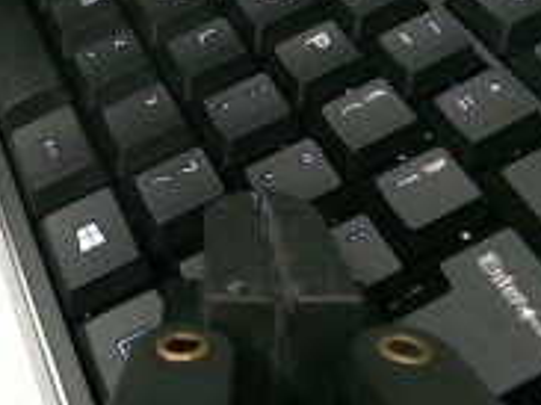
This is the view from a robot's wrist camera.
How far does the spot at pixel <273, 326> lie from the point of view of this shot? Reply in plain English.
It's about 7.1 cm away.

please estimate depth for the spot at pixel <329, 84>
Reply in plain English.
Close to 13.2 cm.

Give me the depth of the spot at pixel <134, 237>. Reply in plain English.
It's 11.7 cm away.

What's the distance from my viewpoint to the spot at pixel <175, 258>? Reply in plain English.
About 11.7 cm.

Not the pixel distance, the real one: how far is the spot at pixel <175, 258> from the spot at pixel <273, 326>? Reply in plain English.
Around 4.9 cm.

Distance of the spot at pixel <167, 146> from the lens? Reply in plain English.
The camera is 12.9 cm from the spot at pixel <167, 146>.

